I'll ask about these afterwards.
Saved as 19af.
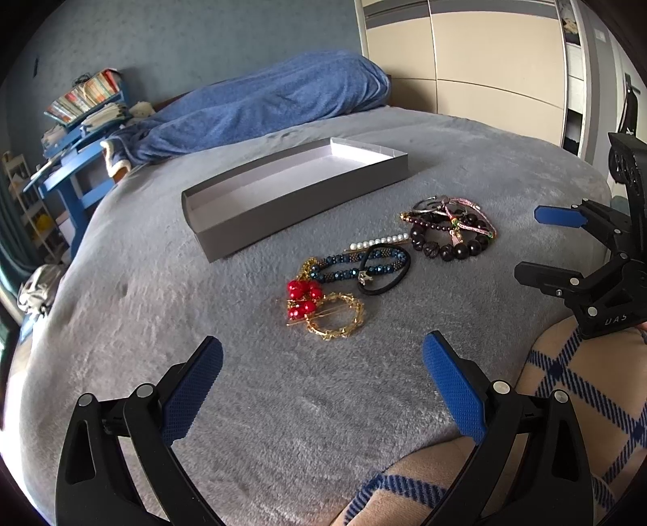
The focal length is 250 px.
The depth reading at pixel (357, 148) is 0.395 m.
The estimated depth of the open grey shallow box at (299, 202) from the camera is 0.253 m.
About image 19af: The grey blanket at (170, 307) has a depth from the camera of 0.192 m.
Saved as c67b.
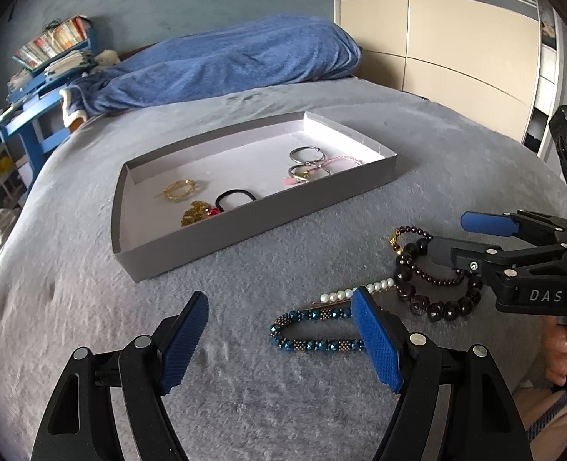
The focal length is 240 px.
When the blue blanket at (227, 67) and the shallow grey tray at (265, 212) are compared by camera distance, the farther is the blue blanket.
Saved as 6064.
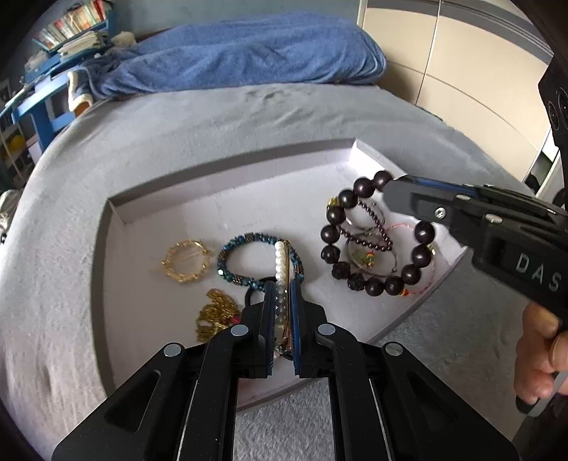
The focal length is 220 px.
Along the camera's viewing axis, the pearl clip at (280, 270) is 0.125 m out.
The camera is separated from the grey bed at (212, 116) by 0.367 m.
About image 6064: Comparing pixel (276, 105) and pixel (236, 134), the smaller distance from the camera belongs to pixel (236, 134).
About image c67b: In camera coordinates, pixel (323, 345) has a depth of 0.124 m.
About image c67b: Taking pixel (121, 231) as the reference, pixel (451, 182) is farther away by 0.089 m.
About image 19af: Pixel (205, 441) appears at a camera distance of 0.105 m.
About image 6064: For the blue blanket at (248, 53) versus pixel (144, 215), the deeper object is the blue blanket at (248, 53).
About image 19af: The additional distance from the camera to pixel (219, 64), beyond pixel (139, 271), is 0.958 m.
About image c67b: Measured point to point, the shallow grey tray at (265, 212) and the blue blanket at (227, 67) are 0.917 m apart.
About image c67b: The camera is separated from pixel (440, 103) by 1.040 m.
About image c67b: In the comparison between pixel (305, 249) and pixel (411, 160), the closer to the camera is pixel (305, 249).
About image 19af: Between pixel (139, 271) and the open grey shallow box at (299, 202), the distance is 0.218 m.
